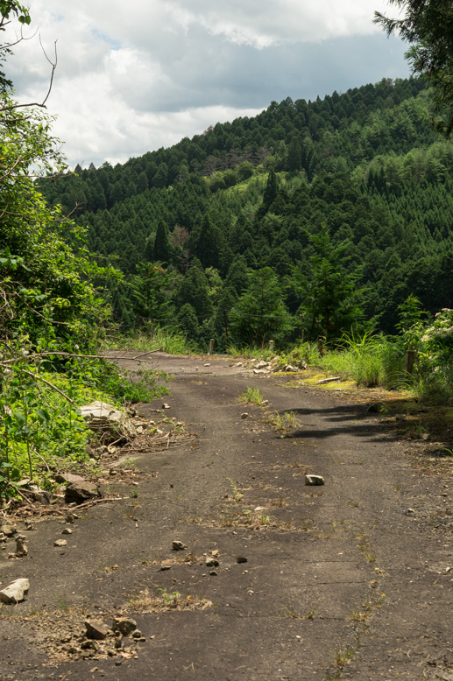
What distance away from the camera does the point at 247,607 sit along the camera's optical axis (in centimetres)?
348

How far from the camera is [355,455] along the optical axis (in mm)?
7676

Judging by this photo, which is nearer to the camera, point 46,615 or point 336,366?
point 46,615

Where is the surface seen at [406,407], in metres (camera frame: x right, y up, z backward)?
(3.08, -1.15, -10.91)

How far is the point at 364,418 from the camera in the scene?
10.4 meters

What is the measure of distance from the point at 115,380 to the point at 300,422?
9.66 ft

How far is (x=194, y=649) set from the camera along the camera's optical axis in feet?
9.81

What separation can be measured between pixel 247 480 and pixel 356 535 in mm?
2010

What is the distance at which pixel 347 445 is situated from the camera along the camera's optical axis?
8.26m

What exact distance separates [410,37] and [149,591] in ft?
34.8

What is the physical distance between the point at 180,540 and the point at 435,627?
82.6 inches

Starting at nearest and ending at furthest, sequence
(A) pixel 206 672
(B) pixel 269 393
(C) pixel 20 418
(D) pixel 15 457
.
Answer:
(A) pixel 206 672 < (C) pixel 20 418 < (D) pixel 15 457 < (B) pixel 269 393

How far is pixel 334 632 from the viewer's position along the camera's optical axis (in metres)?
3.14

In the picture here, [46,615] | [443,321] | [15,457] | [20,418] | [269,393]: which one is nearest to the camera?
[46,615]

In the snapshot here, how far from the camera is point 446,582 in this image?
12.4 ft

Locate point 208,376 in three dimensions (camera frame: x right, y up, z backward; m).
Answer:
(-0.49, -1.02, -17.83)

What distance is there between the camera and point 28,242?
407 inches

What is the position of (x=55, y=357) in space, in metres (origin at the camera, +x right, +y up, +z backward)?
(-2.59, -0.26, -9.71)

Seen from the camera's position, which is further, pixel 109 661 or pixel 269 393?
pixel 269 393

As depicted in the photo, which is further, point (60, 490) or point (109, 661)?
point (60, 490)

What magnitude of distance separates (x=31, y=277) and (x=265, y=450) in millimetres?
4910

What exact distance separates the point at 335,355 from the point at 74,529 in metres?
14.3

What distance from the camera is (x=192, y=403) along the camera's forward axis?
12589 mm
